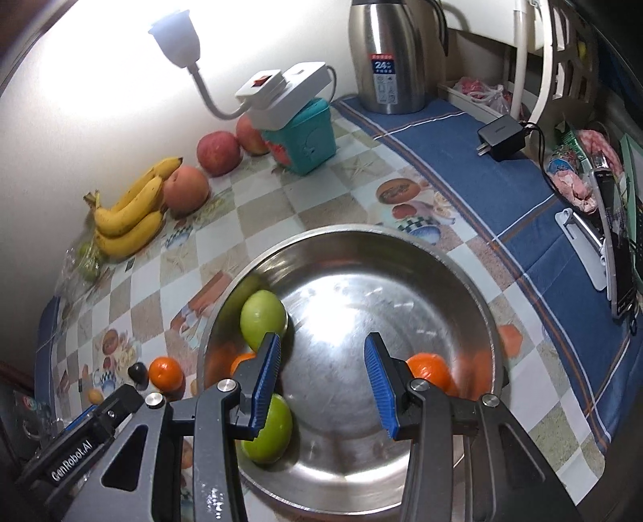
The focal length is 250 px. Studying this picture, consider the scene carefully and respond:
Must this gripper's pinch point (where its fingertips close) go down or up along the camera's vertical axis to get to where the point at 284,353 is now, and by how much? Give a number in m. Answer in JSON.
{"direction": "down", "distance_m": 0.031}

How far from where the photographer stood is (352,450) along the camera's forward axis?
0.155m

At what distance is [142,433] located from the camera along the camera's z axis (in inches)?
1.91

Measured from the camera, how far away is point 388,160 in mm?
287

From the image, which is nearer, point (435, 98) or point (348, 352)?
point (348, 352)

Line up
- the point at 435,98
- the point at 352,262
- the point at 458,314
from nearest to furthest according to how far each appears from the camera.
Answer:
the point at 458,314 < the point at 352,262 < the point at 435,98

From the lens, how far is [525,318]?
0.162m

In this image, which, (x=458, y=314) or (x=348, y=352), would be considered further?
(x=348, y=352)

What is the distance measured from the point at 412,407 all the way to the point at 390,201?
0.228 m

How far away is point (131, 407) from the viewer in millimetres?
117

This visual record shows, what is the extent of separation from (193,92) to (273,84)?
0.772 feet

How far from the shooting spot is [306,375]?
192mm

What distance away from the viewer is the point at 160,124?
30.7cm

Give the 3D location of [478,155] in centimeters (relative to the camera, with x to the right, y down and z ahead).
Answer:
(22.3, -17.1, 26.5)

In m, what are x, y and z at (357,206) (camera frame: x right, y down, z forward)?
(0.040, -0.077, 0.261)

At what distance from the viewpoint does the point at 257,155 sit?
35.9cm

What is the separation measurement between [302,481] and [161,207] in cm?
42.0

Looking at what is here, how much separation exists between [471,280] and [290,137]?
238 millimetres

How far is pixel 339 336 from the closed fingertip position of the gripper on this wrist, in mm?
76

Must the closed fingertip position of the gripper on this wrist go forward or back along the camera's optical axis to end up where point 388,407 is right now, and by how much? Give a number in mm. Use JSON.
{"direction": "back", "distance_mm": 59}

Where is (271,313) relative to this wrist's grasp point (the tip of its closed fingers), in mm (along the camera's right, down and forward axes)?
(-40, -7, 64)

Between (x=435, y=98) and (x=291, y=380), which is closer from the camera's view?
(x=291, y=380)

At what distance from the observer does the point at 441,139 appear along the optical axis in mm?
293

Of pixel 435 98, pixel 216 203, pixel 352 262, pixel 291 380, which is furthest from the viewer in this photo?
pixel 435 98

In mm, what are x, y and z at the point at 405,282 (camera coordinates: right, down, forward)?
(74, 5, 204)

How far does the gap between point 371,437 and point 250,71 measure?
52.6 cm

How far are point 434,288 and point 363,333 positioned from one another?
70 millimetres
